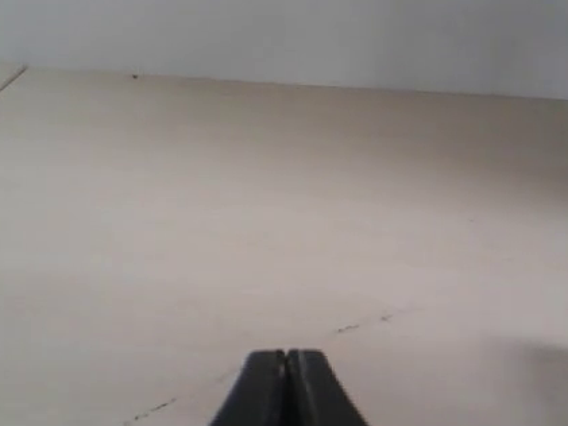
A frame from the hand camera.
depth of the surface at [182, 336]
About 37.4 cm
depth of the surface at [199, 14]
About 65.2 cm
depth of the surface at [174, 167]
About 53.5 cm
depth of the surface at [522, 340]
About 37.4 cm
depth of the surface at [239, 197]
About 49.9 cm
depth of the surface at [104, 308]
About 39.4 cm
